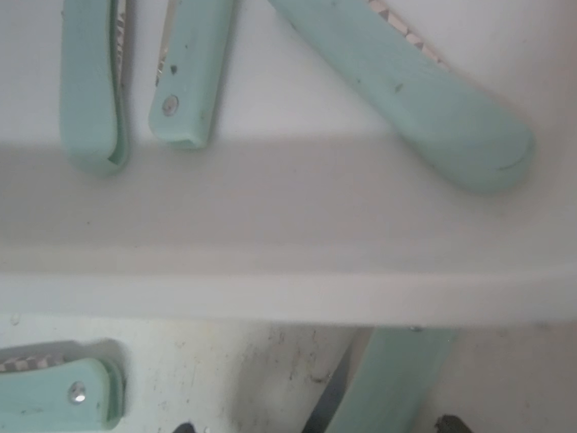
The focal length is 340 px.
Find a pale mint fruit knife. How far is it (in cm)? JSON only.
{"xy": [453, 122], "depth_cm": 9.8}
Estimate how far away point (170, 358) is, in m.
0.11
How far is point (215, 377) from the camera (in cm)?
11.0
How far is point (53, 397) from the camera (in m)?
0.12
